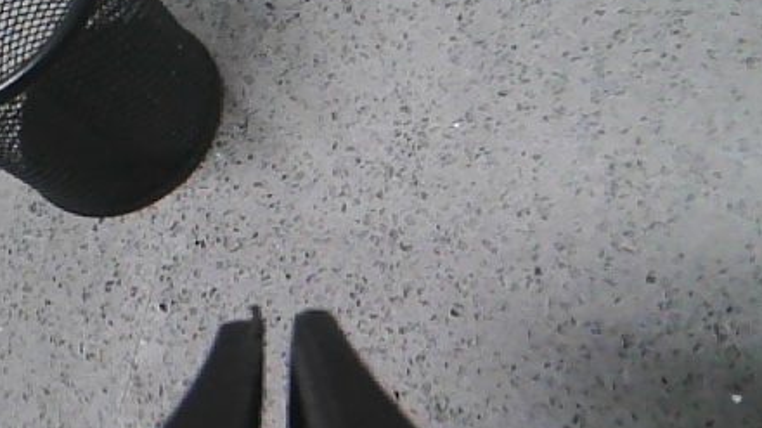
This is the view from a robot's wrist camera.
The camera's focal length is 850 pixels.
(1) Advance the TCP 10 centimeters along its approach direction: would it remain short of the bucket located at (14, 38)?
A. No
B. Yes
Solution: B
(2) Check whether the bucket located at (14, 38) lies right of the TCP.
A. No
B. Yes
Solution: A
